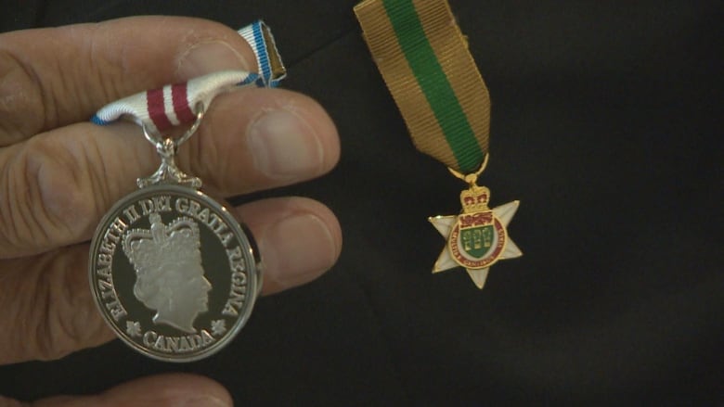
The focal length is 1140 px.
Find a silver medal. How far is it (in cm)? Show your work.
Pixel: (173, 266)
Opposite edges: (145, 127), (187, 361)
Size in the image = √((187 − 145)² + (361 − 127)²) = 238 px
Real size ≈ 4.9 cm
Distance = focal length × real size / size in the image = 1140 × 4.9 / 238 = 23.5 cm
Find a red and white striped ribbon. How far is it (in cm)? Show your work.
Pixel: (195, 90)
Opposite edges: (96, 123), (277, 55)
Size in the image = √((277 − 96)² + (123 − 55)²) = 193 px
Real size ≈ 3.9 cm
Distance = focal length × real size / size in the image = 1140 × 3.9 / 193 = 23.0 cm
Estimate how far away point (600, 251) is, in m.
0.275
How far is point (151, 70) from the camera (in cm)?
24.6
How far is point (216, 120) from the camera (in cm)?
23.4
